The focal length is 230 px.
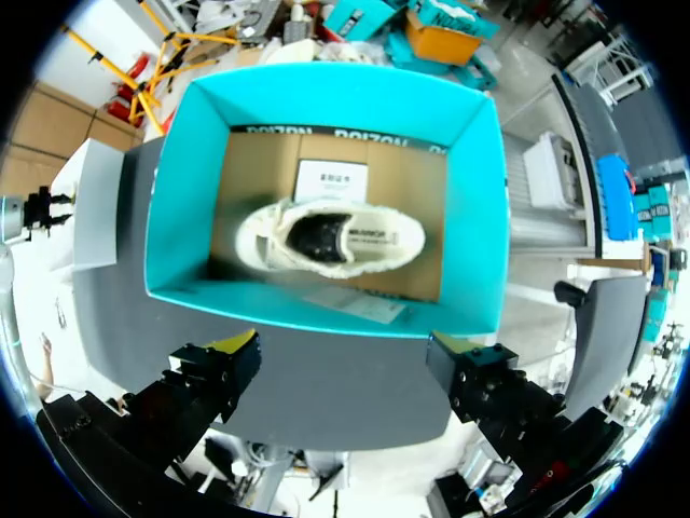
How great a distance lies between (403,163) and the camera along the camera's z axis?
1.106 ft

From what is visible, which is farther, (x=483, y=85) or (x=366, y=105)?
(x=483, y=85)

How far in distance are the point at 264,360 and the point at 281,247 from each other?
0.22 m

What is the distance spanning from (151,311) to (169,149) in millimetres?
350

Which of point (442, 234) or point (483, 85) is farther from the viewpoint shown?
point (483, 85)

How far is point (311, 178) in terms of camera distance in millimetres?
340

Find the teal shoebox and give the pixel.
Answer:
(182,193)

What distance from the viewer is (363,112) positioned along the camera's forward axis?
274 mm

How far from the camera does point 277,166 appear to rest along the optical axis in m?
0.34

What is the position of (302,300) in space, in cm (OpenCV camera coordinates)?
(-5.0, 5.4, 26.4)

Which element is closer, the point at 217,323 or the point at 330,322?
the point at 330,322

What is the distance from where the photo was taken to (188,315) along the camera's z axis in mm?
346

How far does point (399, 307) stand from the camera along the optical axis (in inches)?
10.84

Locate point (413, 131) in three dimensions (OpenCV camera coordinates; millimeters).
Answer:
(104, -185, 296)

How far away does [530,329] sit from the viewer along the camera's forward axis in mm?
1034

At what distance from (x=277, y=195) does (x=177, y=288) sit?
0.670 ft

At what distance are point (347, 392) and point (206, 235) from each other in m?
0.35

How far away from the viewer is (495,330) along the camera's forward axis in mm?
190

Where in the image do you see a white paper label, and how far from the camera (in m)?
(329, 178), 0.340 m
